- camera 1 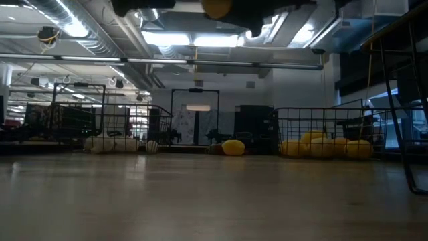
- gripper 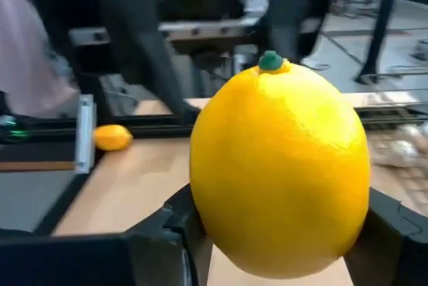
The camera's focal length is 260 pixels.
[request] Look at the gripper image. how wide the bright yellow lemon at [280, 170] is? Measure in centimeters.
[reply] 5.6 cm
